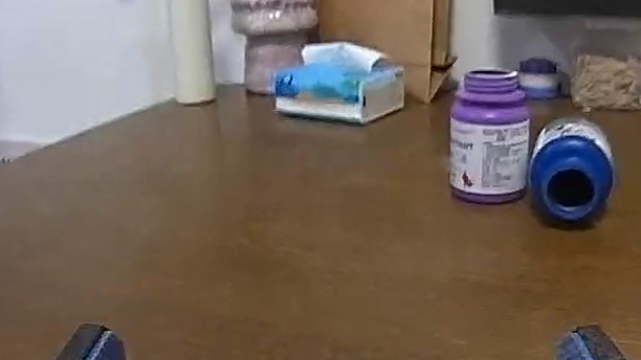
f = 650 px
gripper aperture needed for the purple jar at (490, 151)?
Close to 2.5 inches.
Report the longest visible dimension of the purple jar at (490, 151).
It's 4.1 inches long.
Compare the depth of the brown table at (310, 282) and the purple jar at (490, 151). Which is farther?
I'd go with the purple jar.
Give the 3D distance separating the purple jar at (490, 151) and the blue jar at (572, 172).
2.6 inches or so.
